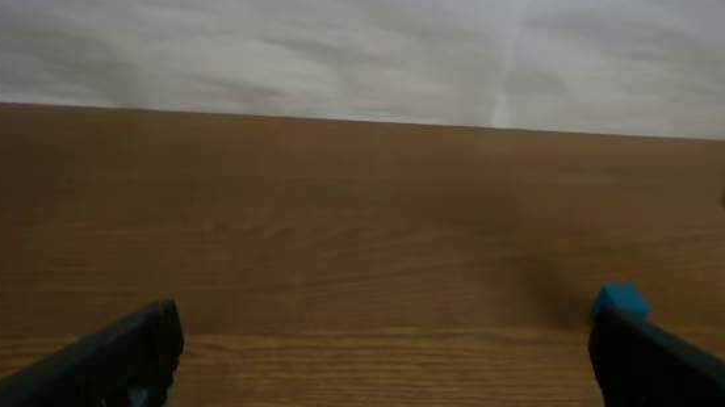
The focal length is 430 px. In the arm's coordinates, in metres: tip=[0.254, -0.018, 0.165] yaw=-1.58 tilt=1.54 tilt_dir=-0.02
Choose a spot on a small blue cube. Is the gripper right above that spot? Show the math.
Small blue cube: pixel (619, 294)
Going straight down, the gripper lands: below the image
Gap right in the image: about 0.192 m
Gap up in the image: about 0.190 m
Image right, in the arm's axes = (cos(yaw), sin(yaw)) = (cos(-1.58), sin(-1.58)) = (-0.009, -1.000)
Image up, in the arm's axes = (-sin(yaw), cos(yaw)) = (1.000, -0.009)
Move = gap right * image right + gap up * image up = 0.192 * (-0.009, -1.000) + 0.190 * (1.000, -0.009) = (0.188, -0.194) m
New position = tip + move = (0.254, -0.018) + (0.188, -0.194) = (0.442, -0.212) m
Distance to move = sqrt(0.188^2 + (-0.194)^2) = 0.270 m
Lined up (within 0.02 m)? 0.270 >= 0.02, so no
